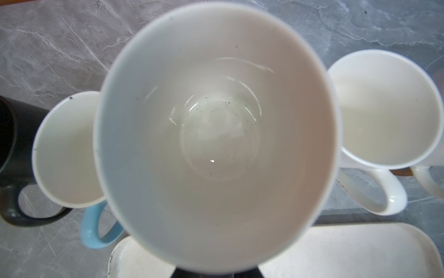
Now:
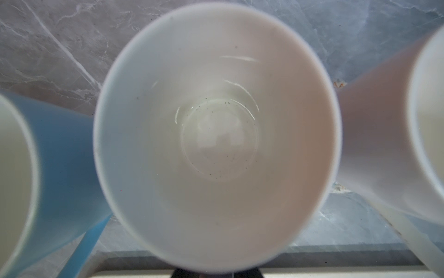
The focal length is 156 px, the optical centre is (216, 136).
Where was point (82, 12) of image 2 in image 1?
[121, 43]
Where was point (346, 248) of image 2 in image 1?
[320, 213]
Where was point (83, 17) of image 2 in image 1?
[122, 47]
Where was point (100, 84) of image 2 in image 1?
hidden
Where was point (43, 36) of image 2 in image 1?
[91, 60]
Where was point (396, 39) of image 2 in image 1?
hidden
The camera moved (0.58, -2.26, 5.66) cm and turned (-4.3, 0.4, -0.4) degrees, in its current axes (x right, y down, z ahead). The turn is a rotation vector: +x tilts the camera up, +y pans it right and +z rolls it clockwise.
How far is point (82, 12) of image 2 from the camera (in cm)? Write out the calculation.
Match in image 1: (121, 43)
Lens distortion: small, but non-square pixels can throw off triangulation
Depth by eye: about 19.5 cm
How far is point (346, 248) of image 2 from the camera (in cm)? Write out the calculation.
Match in image 1: (320, 213)
Lens distortion: small, but non-square pixels can throw off triangulation
Depth by eye: about 14.8 cm
